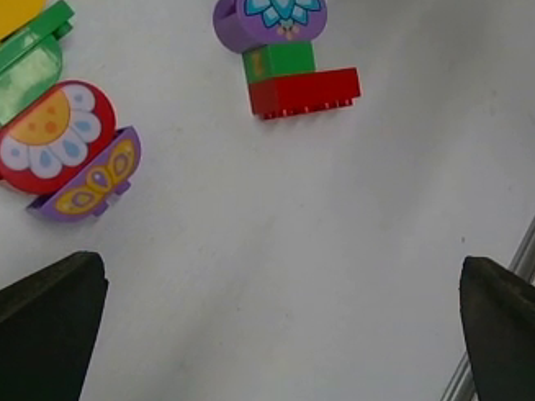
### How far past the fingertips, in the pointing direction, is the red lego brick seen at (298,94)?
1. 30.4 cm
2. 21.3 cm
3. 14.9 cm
2. 21.3 cm

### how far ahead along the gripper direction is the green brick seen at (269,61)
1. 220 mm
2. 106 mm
1. 220 mm

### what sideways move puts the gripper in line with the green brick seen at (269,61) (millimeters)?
16 mm left

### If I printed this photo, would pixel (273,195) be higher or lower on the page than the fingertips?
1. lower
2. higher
2. higher

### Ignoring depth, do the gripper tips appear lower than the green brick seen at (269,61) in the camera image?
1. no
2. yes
2. yes

